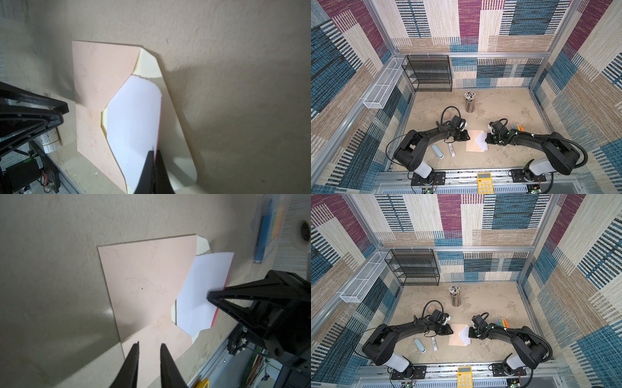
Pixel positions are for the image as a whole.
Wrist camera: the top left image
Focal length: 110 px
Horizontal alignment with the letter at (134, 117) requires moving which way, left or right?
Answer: left
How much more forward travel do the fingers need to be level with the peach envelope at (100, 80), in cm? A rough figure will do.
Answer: approximately 6 centimeters
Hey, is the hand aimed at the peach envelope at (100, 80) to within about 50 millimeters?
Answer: no
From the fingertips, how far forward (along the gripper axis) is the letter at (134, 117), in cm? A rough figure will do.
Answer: approximately 2 centimeters
